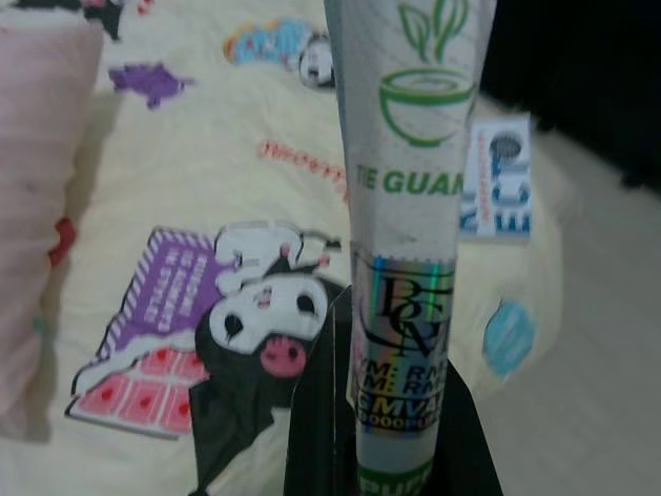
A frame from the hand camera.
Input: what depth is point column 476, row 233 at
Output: Point column 476, row 233 sits about 19 in away.
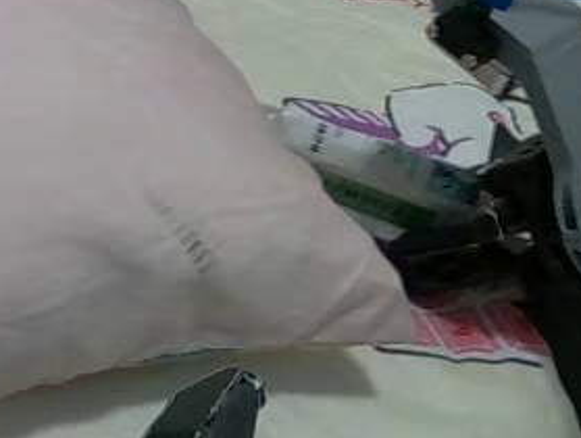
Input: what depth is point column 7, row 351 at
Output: Point column 7, row 351 sits about 9 in away.
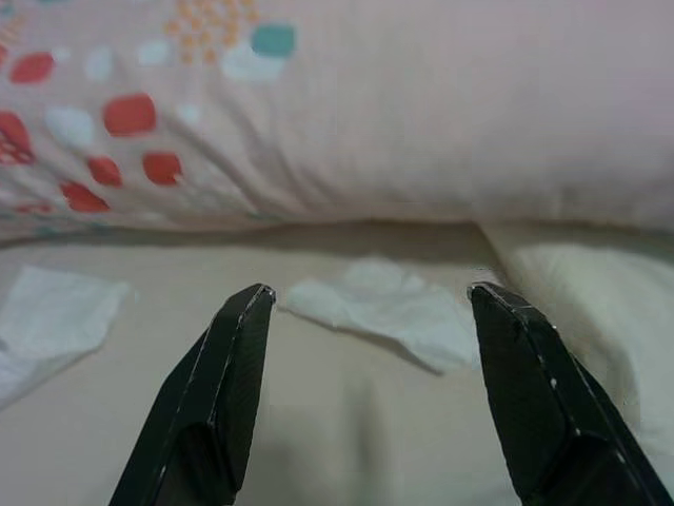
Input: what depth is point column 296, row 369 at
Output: Point column 296, row 369 sits about 11 in away.
